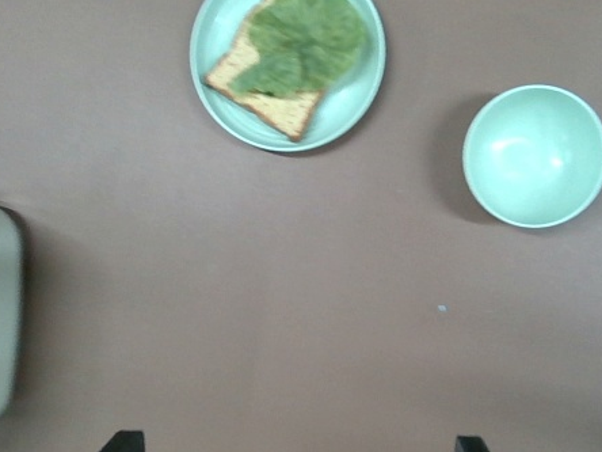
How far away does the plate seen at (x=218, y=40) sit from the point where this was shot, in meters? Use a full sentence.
The plate seen at (x=218, y=40) is at a depth of 0.577 meters.
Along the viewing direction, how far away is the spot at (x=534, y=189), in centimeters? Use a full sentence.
From where the picture was taken, the spot at (x=534, y=189) is about 53.6 centimeters away.
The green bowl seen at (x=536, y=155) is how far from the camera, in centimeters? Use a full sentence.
The green bowl seen at (x=536, y=155) appears at a camera distance of 53.7 centimeters.
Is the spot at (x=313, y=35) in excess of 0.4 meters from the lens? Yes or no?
yes
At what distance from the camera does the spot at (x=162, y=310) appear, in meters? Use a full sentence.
The camera sees the spot at (x=162, y=310) at a depth of 0.598 meters.
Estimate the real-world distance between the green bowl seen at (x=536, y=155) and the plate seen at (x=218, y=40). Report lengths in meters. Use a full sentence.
The real-world distance between the green bowl seen at (x=536, y=155) and the plate seen at (x=218, y=40) is approximately 0.354 meters.
